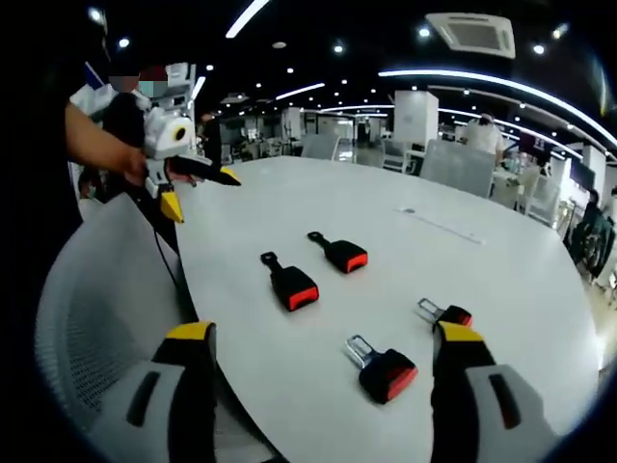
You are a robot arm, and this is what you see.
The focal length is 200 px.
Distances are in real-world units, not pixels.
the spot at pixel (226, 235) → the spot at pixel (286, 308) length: 0.28 m
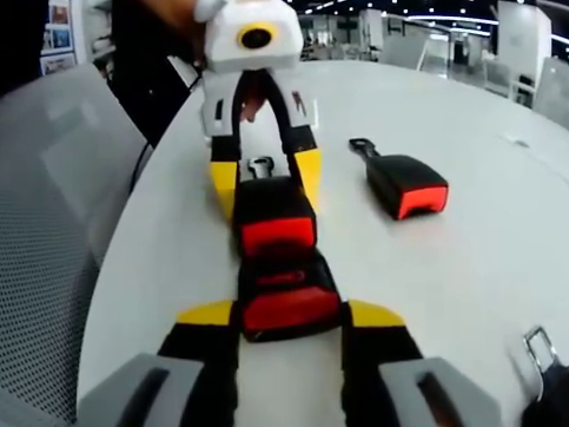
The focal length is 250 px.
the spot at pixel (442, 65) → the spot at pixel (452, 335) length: 6.21 m
